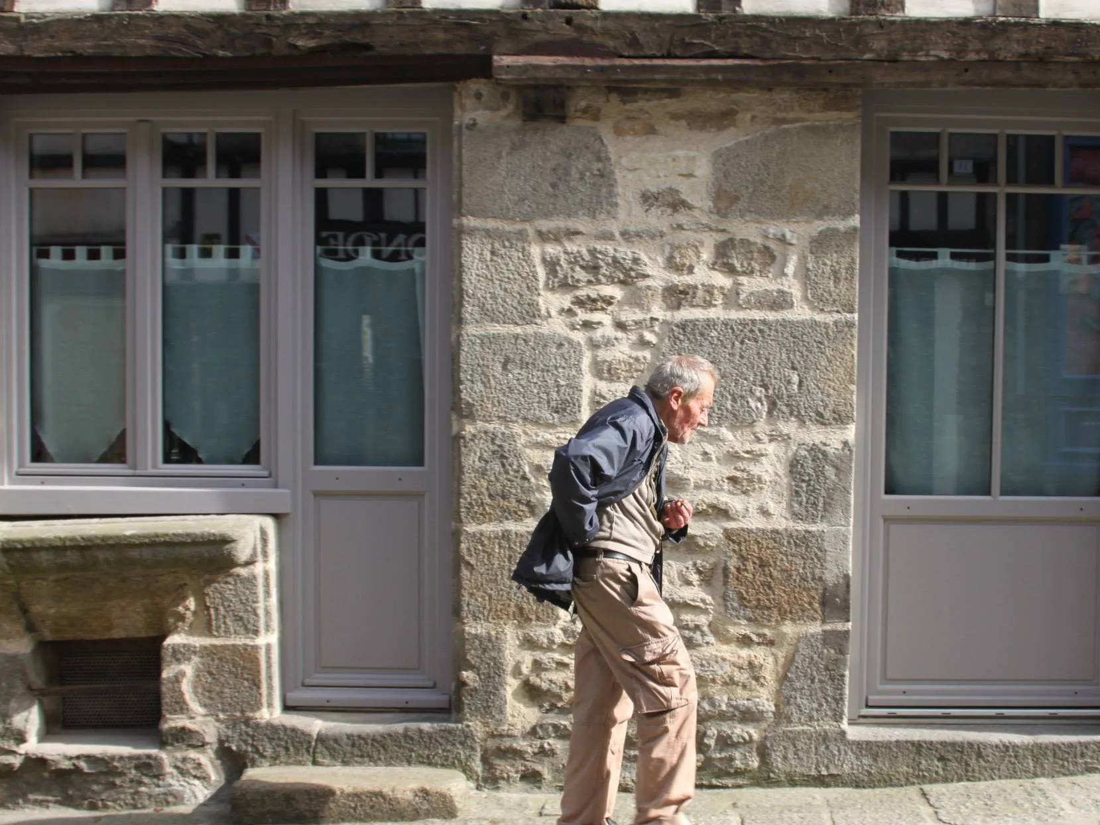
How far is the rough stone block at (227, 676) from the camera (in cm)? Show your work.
Edge pixels: (162, 674), (277, 681)
Real size ≈ 39.6 cm
Size in pixels = √((277 − 162)² + (681 − 674)²) = 115 px
Focal length ≈ 1360 px
Depth = focal length × real size / size in pixels = 1360 × 39.6 / 115 = 468.3 cm
